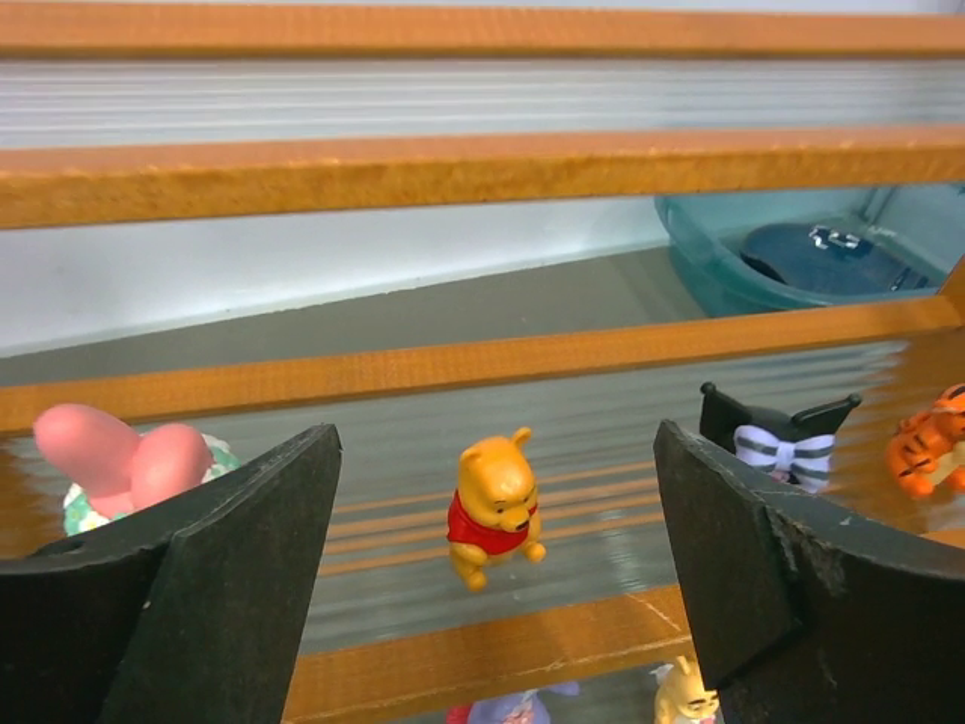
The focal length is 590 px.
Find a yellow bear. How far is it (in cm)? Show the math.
Position in the image: (496, 515)
Edge pixels: (447, 515), (536, 504)
Size in the image = √((536 - 447)² + (515 - 504)²) = 90 px
Physical size ≈ 2.9 cm
Depth = focal length × physical size / size in the image = 590 × 2.9 / 90 = 19.0 cm
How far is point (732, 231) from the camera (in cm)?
67.3
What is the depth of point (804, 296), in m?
0.44
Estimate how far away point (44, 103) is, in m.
0.14
